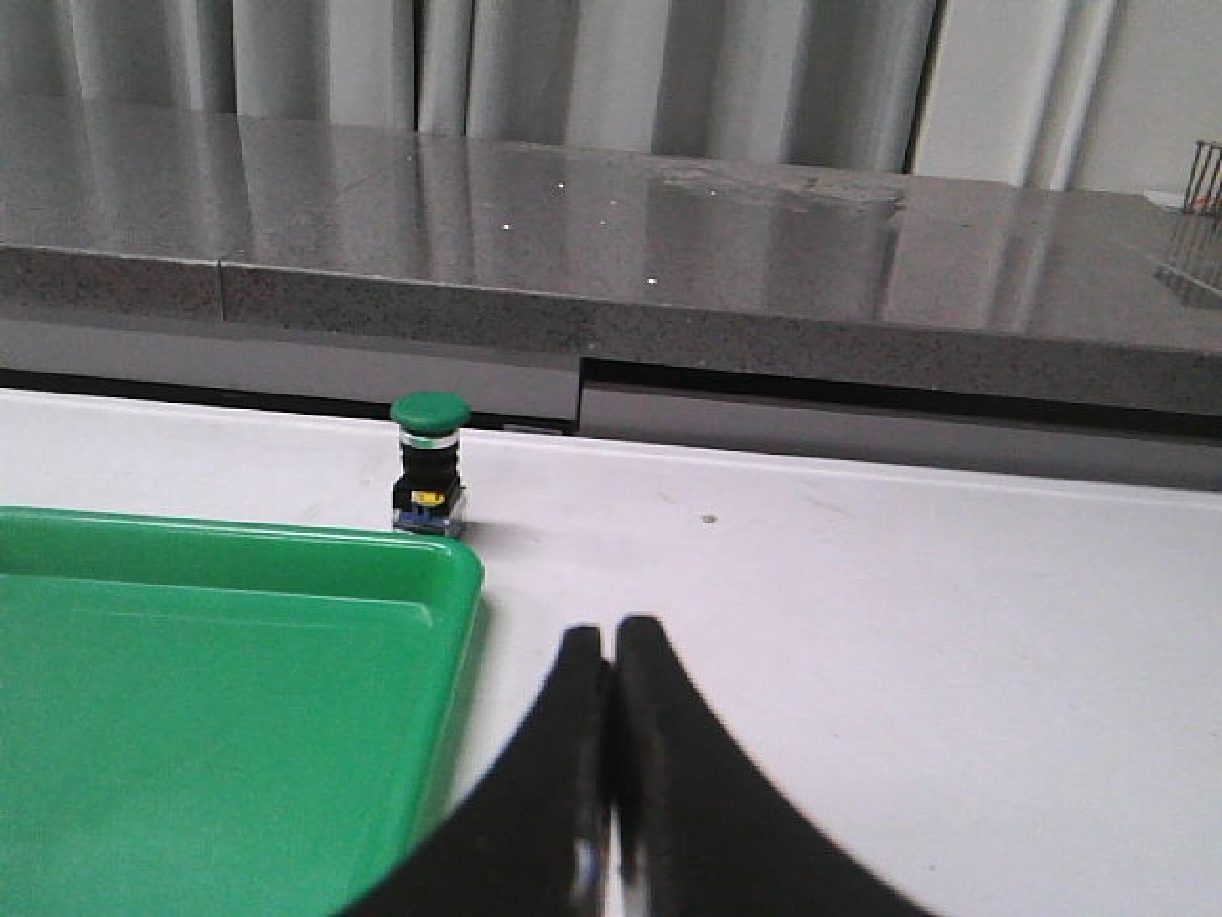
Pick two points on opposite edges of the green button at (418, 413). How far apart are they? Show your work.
Real size ≈ 3.7 cm
Opposite edges: (392, 413), (468, 413)
Apparent size = 468 - 392 = 76 px
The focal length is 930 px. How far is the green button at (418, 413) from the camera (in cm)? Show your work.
Distance = focal length · real size / apparent size = 930 · 3.7 / 76 = 45.3 cm
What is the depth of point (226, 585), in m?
0.449
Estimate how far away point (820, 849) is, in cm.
6.9
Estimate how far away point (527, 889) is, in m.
0.064
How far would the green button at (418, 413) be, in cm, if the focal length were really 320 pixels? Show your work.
Distance = focal length · real size / apparent size = 320 · 3.7 / 76 = 15.6 cm
